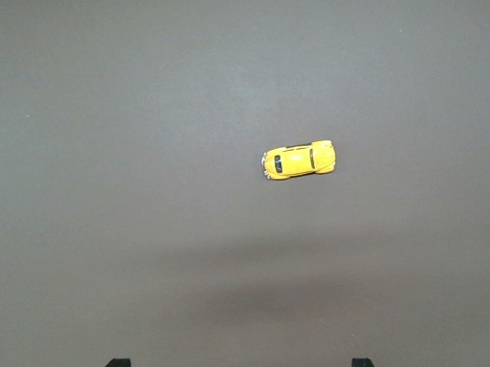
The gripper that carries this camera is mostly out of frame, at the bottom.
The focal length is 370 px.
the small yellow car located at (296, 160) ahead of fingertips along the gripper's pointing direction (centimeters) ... 40.3
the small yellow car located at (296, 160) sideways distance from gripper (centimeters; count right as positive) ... 5.4
